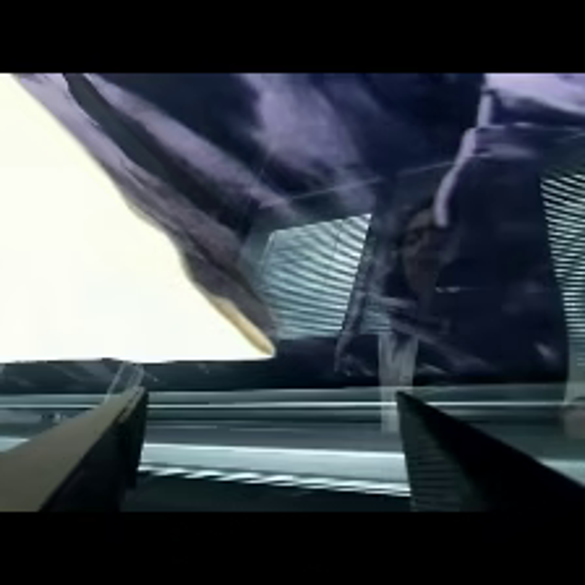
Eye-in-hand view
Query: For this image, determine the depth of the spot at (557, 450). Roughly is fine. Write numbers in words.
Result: Twenty-two centimetres.
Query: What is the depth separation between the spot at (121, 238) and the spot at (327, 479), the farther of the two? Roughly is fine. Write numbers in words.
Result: Eleven centimetres.
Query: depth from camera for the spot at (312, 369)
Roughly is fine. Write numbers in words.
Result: Twenty-four centimetres.
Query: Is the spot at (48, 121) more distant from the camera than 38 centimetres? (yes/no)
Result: No.
